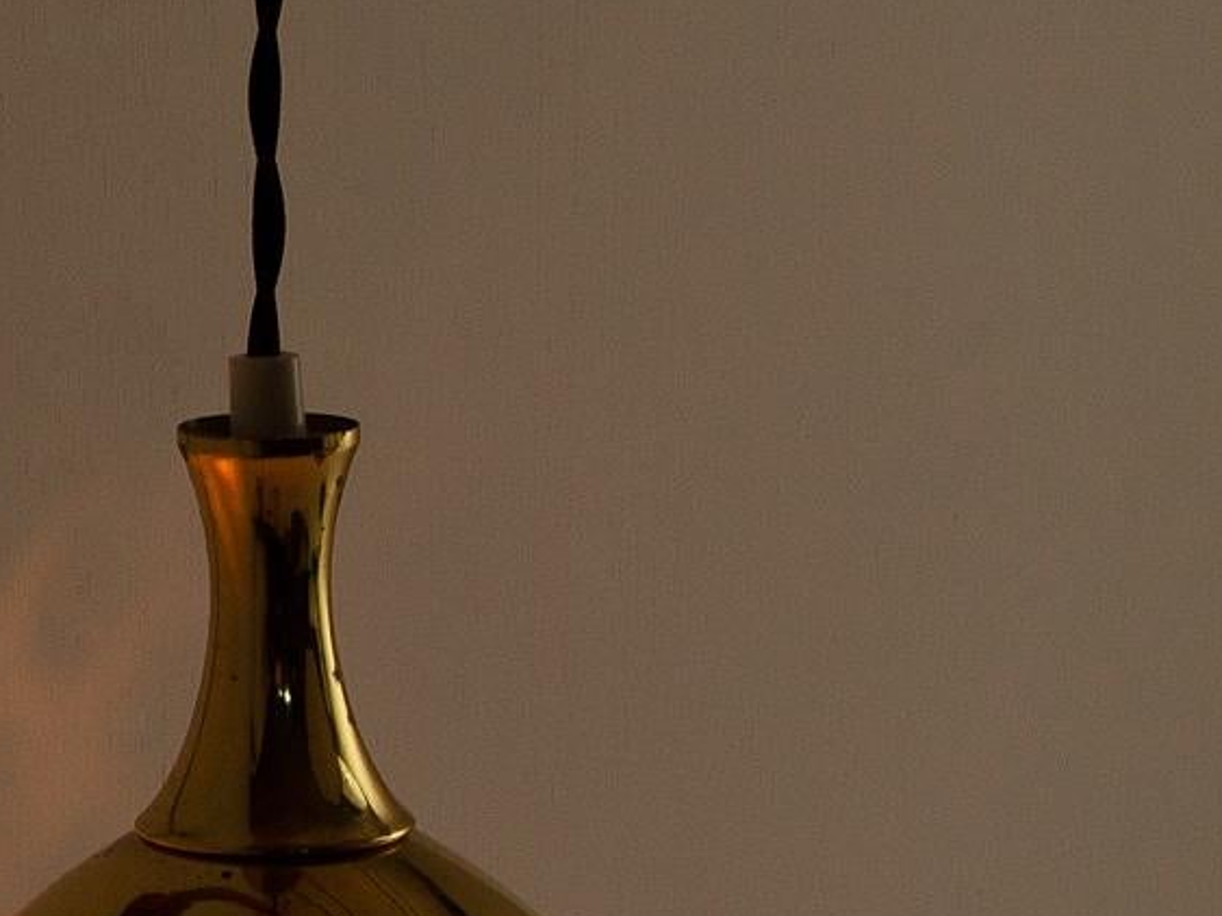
The actual length of the brass lamp neck @ x=272, y=663 is close to 11cm.
